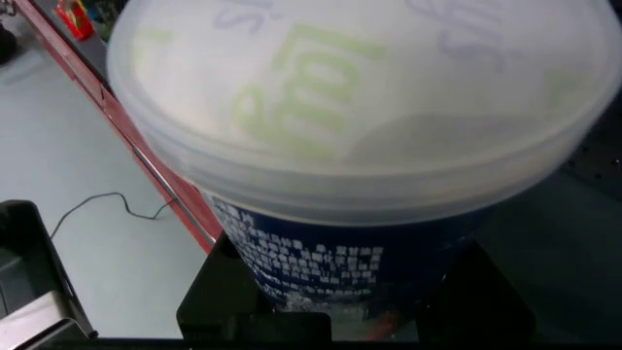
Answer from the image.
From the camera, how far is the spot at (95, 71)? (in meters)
0.516 m
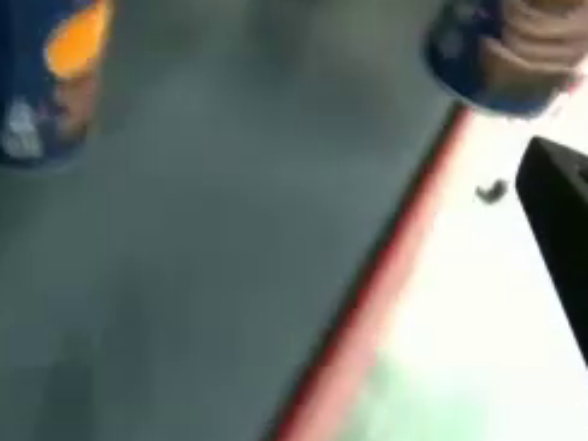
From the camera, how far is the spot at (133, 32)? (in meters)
0.411 m
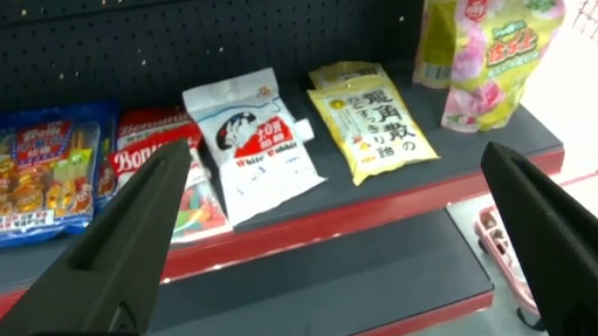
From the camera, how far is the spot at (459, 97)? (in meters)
0.562 m
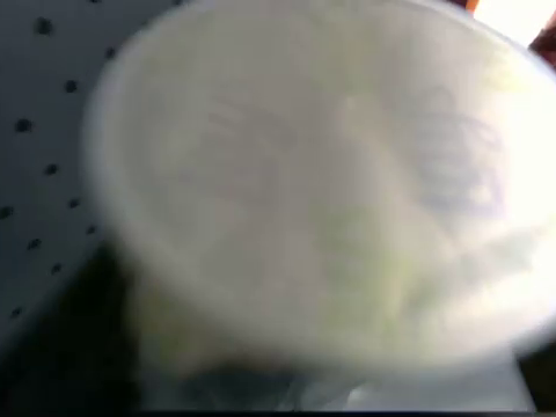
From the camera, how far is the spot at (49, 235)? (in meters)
0.171 m
